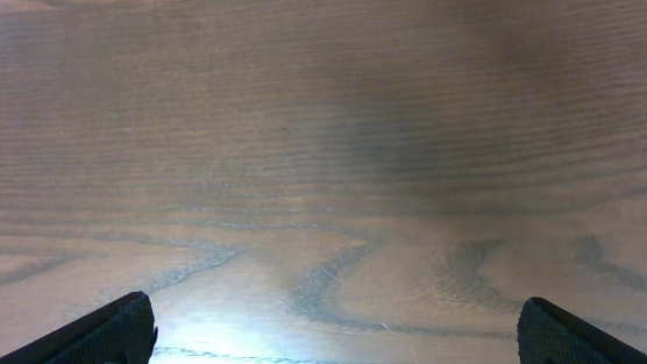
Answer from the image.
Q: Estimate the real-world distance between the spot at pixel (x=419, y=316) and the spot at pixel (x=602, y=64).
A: Roughly 20.1 cm.
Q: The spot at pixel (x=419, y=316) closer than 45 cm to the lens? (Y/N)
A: Y.
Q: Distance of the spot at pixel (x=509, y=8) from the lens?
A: Roughly 25.1 cm.
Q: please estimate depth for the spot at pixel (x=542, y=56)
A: Roughly 24.4 cm.
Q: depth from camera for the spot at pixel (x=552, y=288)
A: Roughly 22.0 cm.
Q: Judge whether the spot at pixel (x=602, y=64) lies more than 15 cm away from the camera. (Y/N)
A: Y.
